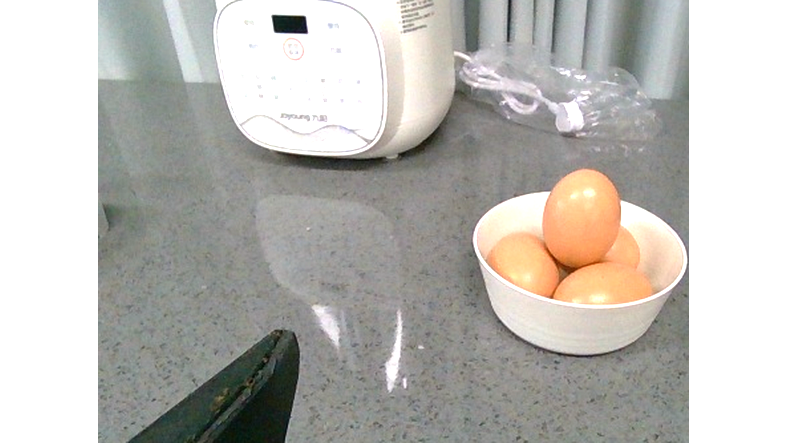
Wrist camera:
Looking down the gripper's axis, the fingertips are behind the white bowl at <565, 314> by 5.0 inches.
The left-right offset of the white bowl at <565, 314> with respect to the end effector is 1.7 inches right.
